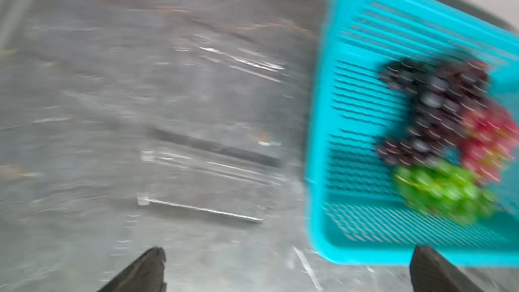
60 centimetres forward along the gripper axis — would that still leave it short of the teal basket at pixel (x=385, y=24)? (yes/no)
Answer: No.
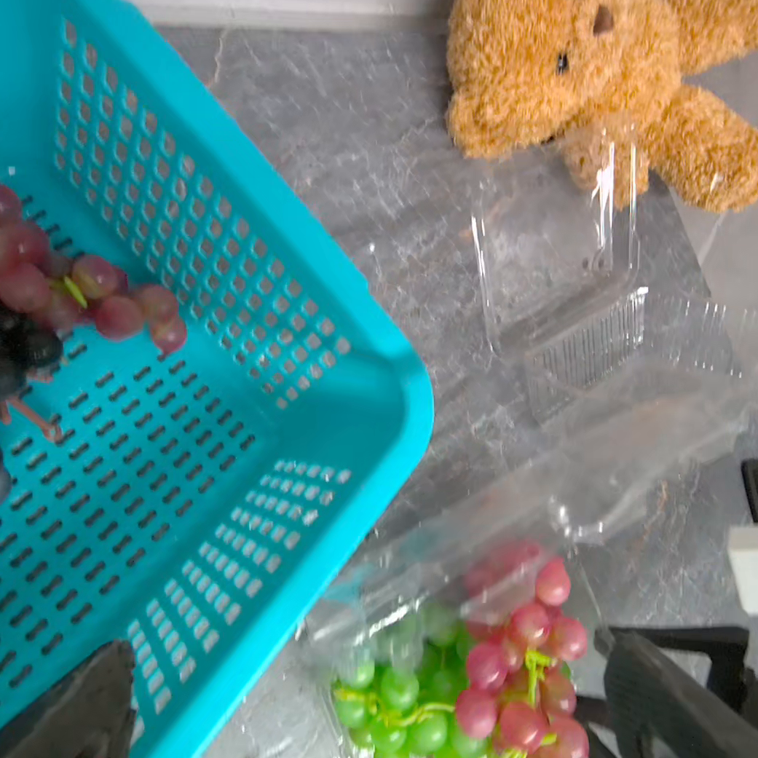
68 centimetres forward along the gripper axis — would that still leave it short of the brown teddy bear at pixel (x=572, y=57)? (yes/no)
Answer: No.
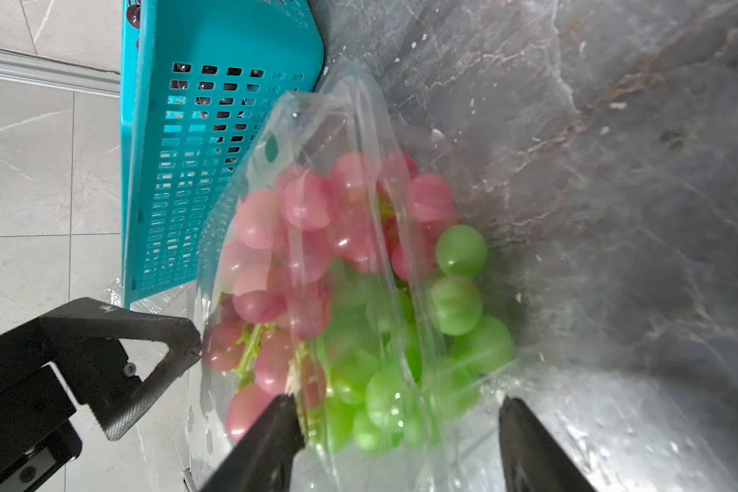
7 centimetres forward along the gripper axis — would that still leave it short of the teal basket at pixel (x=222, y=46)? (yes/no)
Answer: Yes.
